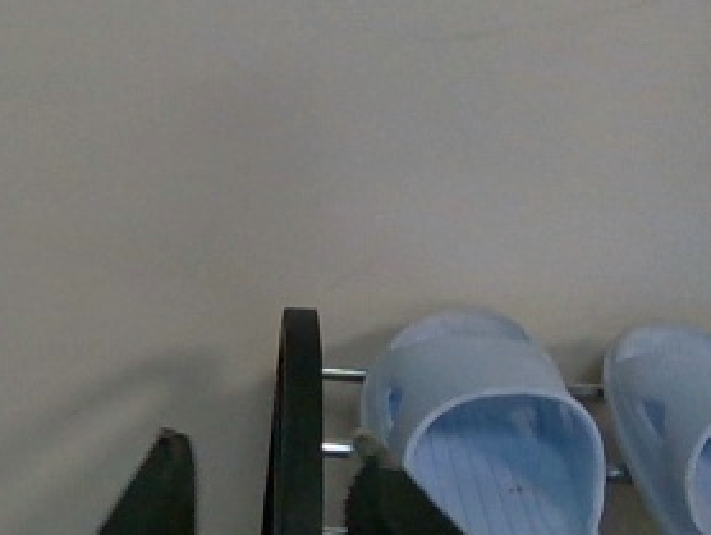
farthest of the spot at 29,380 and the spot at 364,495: The spot at 29,380
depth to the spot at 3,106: 48.8 cm
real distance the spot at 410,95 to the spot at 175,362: 20.5 cm
